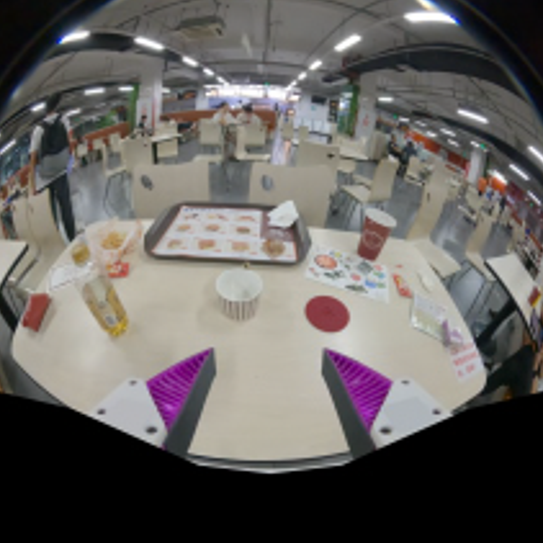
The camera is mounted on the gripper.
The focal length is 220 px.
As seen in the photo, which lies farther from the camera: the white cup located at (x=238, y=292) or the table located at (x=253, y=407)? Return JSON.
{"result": "white cup"}
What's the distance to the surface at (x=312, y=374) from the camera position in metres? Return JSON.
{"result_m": 0.321}
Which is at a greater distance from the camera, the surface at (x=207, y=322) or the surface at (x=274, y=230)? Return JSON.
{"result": "surface at (x=274, y=230)"}
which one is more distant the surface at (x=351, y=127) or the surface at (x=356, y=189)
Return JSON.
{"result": "surface at (x=351, y=127)"}
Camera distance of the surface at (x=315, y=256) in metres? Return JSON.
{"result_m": 0.557}
